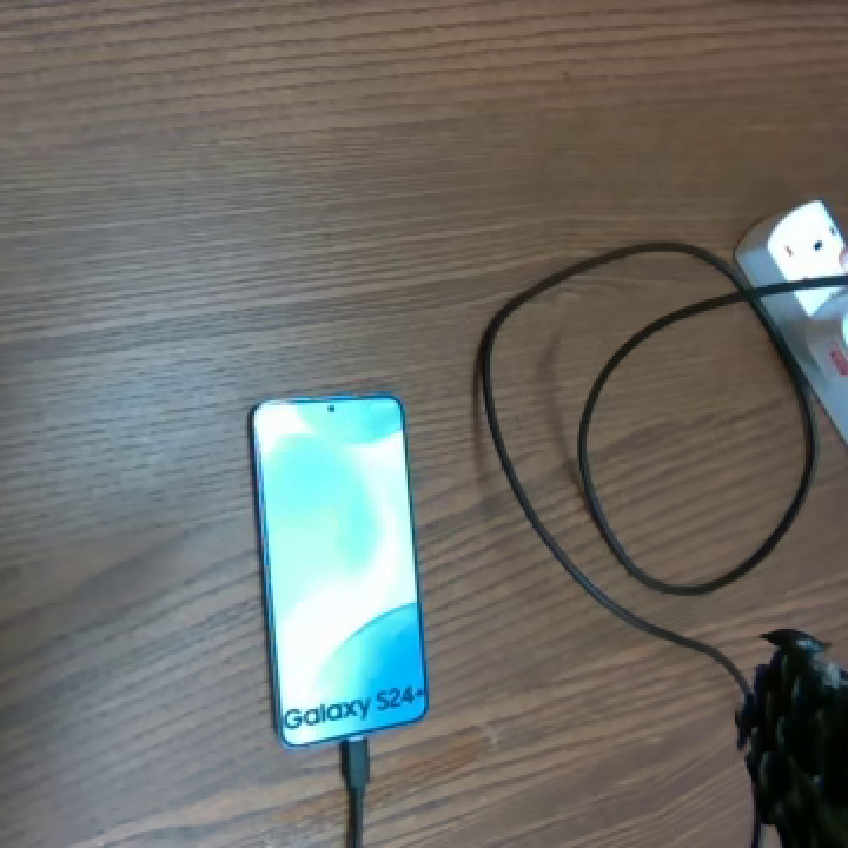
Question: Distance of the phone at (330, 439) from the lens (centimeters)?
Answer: It's 35.9 cm away.

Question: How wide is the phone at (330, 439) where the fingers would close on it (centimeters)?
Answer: roughly 7.5 cm

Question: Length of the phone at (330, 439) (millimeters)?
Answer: It's about 157 mm long.

